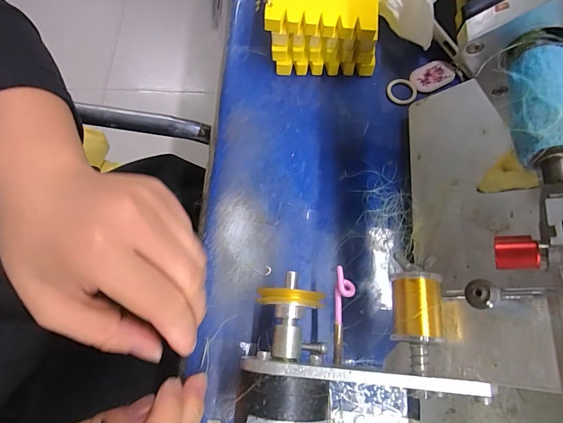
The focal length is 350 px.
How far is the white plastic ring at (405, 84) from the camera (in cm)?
28.9
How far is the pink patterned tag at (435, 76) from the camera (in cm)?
29.3
